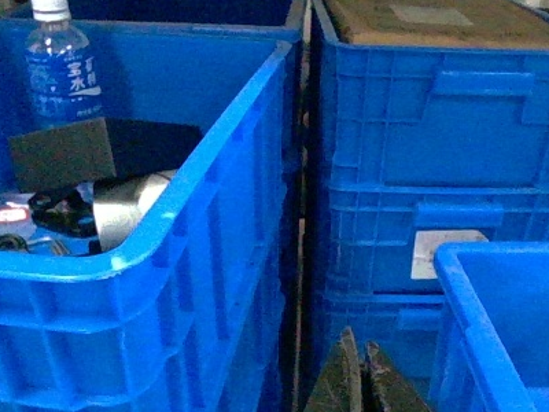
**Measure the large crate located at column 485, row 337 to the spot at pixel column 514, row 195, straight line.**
The segment joining the large crate located at column 485, row 337 and the spot at pixel column 514, row 195 has a length of 12.3 in.

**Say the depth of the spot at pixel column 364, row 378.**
By my estimate, the spot at pixel column 364, row 378 is 3.4 in from the camera.

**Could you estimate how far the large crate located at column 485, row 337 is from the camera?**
The estimated depth of the large crate located at column 485, row 337 from the camera is 14.3 in.

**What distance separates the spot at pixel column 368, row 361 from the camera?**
The distance from the camera to the spot at pixel column 368, row 361 is 3.6 in.

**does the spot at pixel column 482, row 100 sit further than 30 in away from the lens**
No.

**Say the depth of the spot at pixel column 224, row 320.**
By my estimate, the spot at pixel column 224, row 320 is 15.3 in from the camera.

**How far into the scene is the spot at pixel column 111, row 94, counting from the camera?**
The spot at pixel column 111, row 94 lies at roughly 24.3 in from the camera.

